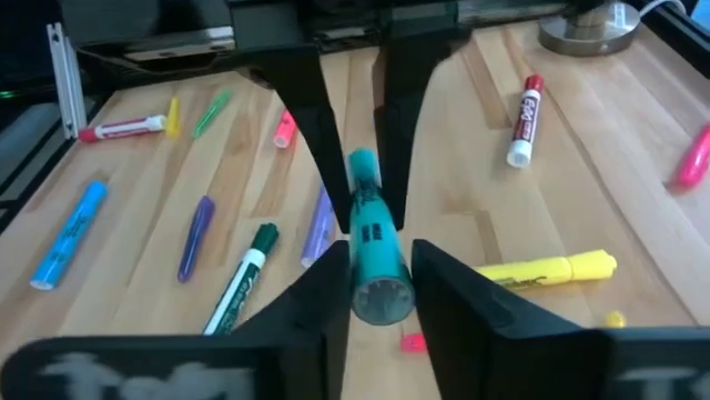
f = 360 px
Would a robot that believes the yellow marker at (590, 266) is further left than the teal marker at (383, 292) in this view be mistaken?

yes

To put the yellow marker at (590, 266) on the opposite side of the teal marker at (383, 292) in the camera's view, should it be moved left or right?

left

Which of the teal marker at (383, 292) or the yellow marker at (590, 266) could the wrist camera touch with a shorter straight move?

the teal marker

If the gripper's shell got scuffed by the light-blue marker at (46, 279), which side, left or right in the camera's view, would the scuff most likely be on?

left

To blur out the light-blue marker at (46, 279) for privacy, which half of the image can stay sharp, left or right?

right

